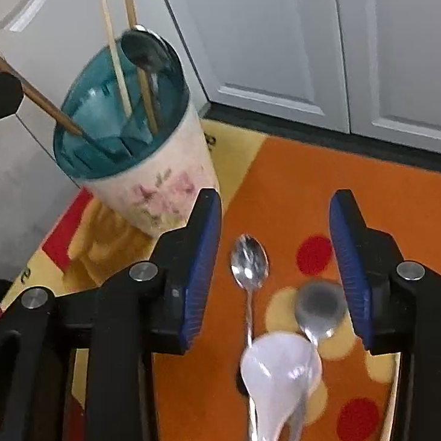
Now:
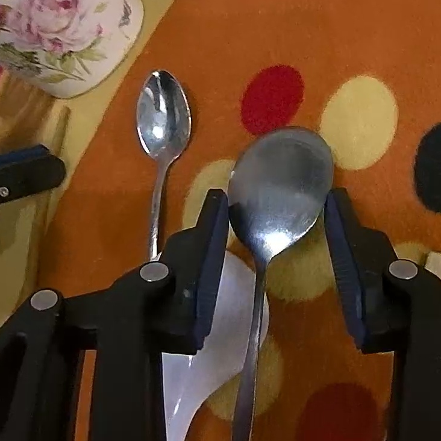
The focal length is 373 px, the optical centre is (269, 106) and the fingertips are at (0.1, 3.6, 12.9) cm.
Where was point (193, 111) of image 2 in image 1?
[268, 260]
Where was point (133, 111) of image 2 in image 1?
[228, 257]
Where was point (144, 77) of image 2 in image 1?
[234, 236]
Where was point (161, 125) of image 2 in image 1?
[248, 267]
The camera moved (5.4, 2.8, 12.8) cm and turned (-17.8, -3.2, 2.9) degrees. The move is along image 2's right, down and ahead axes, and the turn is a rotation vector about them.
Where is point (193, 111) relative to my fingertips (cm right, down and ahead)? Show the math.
Same point in image 1: (268, 260)
Lens distortion: large, but it has little effect on this depth
Without the rotation = (268, 260) rotated by (17.8, 3.2, -2.9) degrees = (293, 136)
Parallax in x = 293 - 193 = 100 px
Pixels from centre = 293 - 269 = 24 px
Depth = (focal length × move right - pixels from centre × move ahead) / parallax = (373 × 5.4 - 24 × 12.8) / 100 = (2014.2 - 307.2) / 100 = 1707 / 100 = 17.1 cm
Right of the camera = (x - centre x) × depth / focal length = (193 - 269) × 17.1 / 373 = -3.5 cm
Down from the camera = (y - centre y) × depth / focal length = (111 - 106) × 17.1 / 373 = 0.2 cm
From the fingertips = (right, down, depth) - fingertips = (-3.5, 0.2, 17.1) - (0.1, 3.6, 12.9) = (-3.6, -3.4, 4.2) cm
Is that point where the fingertips would close? no
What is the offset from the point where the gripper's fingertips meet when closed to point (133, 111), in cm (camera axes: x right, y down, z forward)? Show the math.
Same point in image 1: (228, 257)
Lens distortion: large, but it has little effect on this depth
Without the rotation = (228, 257) rotated by (17.8, 3.2, -2.9) degrees = (256, 135)
Parallax in x = 256 - 133 = 123 px
Pixels from centre = 256 - 269 = -13 px
Depth = (focal length × move right - pixels from centre × move ahead) / parallax = (373 × 5.4 - (-13) × 12.8) / 123 = (2014.2 - (-166.4)) / 123 = 2180.6 / 123 = 17.7 cm
Right of the camera ≈ -6.8 cm
Down from the camera ≈ 0.3 cm
From the fingertips = (right, down, depth) - fingertips = (-6.8, 0.3, 17.7) - (0.1, 3.6, 12.9) = (-6.9, -3.3, 4.8) cm
Is that point where the fingertips would close? no
